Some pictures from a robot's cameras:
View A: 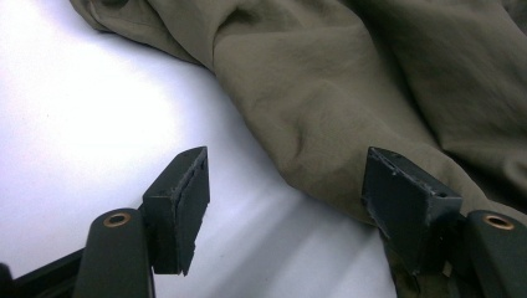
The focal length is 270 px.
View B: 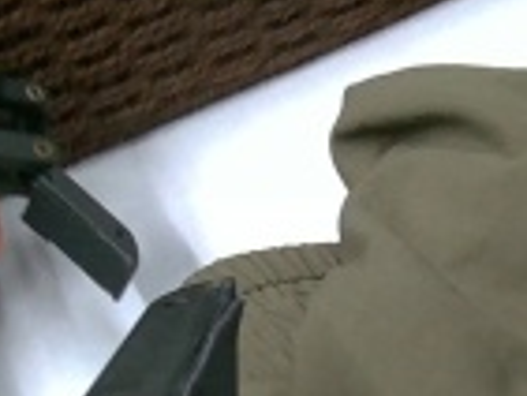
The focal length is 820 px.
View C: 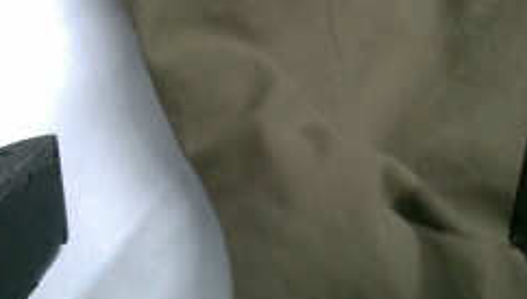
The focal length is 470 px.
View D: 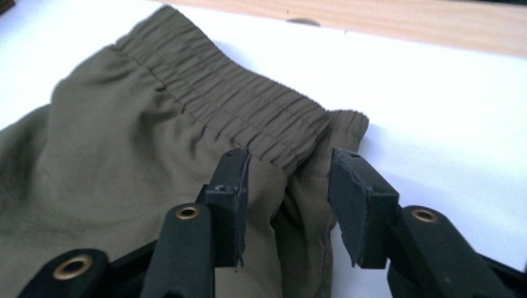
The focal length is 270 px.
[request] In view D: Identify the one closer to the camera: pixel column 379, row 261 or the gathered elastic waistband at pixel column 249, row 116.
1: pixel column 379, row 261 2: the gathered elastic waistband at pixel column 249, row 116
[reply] 1: pixel column 379, row 261
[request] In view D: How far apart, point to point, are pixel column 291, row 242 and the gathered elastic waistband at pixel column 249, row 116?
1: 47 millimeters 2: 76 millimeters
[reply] 2: 76 millimeters
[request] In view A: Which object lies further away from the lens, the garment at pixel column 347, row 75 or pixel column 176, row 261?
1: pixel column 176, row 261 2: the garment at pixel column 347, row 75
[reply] 2: the garment at pixel column 347, row 75
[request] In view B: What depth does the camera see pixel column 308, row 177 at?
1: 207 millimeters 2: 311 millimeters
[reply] 2: 311 millimeters
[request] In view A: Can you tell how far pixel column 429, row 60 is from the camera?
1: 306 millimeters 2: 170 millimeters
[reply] 2: 170 millimeters
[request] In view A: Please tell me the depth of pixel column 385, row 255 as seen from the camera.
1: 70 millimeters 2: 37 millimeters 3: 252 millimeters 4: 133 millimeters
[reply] 4: 133 millimeters
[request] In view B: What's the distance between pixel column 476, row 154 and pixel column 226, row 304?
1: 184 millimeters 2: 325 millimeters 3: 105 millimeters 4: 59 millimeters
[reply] 3: 105 millimeters
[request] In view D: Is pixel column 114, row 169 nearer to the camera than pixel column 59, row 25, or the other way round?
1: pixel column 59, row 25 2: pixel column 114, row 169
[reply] 2: pixel column 114, row 169
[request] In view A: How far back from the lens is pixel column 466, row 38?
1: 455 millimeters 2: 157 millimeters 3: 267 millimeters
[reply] 2: 157 millimeters
